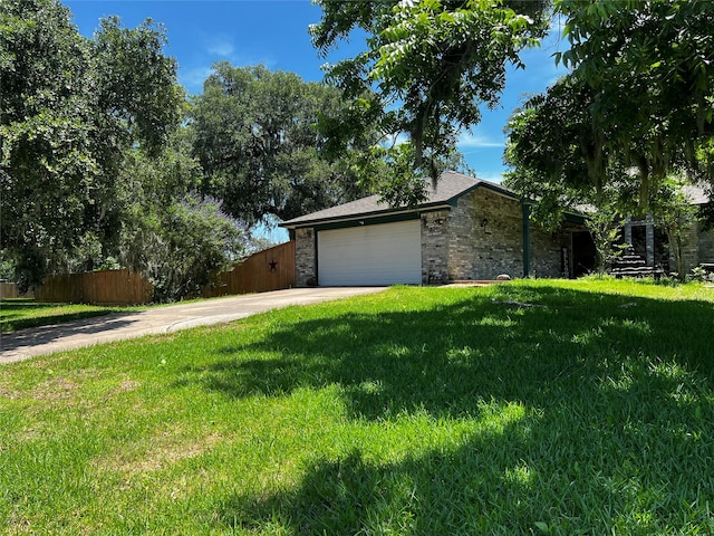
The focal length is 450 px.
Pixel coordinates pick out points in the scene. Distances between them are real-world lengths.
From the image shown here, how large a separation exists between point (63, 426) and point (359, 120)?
4985mm

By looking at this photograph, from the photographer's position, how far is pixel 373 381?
3387 mm

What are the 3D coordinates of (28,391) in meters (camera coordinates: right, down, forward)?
(-2.91, 1.09, 3.98)

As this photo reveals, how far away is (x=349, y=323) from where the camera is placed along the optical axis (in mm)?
6066

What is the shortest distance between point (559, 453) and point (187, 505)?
1674 mm

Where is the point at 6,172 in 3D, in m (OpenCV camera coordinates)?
(-5.41, -1.47, 6.94)

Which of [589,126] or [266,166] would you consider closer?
[589,126]

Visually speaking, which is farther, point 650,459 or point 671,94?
point 671,94

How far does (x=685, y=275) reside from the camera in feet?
49.2

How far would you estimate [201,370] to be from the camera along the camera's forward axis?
165 inches

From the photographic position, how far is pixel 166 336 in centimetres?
620

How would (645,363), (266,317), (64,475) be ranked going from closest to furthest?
(64,475)
(645,363)
(266,317)

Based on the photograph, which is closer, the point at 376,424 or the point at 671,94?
the point at 376,424

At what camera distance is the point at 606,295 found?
26.4 feet

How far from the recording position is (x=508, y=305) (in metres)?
6.79

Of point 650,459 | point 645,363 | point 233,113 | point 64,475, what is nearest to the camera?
point 650,459

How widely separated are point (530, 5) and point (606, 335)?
4.17 metres

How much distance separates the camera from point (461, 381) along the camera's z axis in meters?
3.21

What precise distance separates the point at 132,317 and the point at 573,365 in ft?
27.6

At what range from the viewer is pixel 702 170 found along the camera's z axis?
8.35 m

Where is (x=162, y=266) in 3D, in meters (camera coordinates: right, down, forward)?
(-6.02, -0.05, 13.91)

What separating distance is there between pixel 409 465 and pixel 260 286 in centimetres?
1609

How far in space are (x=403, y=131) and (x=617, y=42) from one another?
11.7 ft
